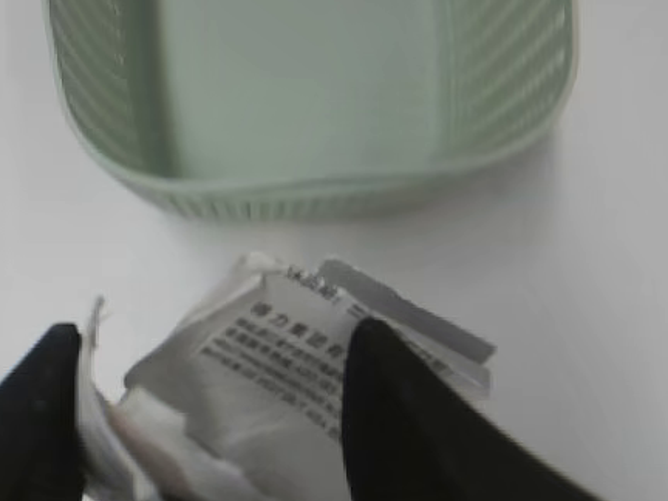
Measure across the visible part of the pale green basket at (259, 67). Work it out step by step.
Real span ≈ 14.9 cm
Edges: (54, 50), (577, 50)
Apparent span = 577 - 54 = 523 px
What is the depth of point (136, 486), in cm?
11.7
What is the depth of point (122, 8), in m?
0.298
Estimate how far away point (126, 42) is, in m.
0.297
